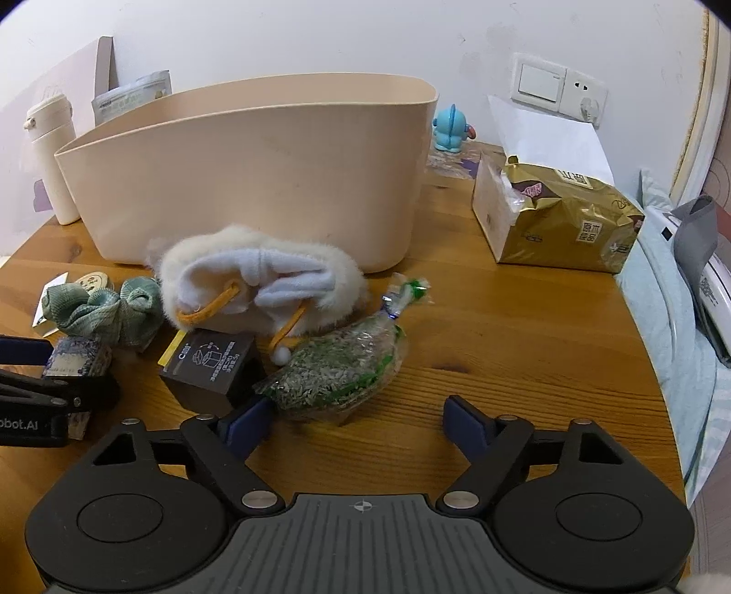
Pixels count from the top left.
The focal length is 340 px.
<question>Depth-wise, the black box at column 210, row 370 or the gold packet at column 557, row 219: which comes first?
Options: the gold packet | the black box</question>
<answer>the black box</answer>
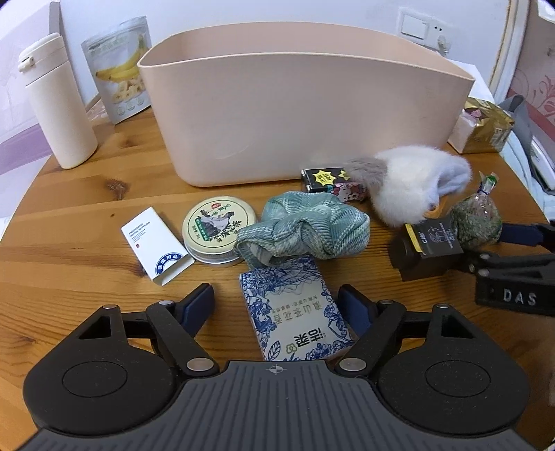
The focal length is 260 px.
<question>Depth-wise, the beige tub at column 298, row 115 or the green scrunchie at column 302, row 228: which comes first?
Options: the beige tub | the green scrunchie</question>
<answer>the green scrunchie</answer>
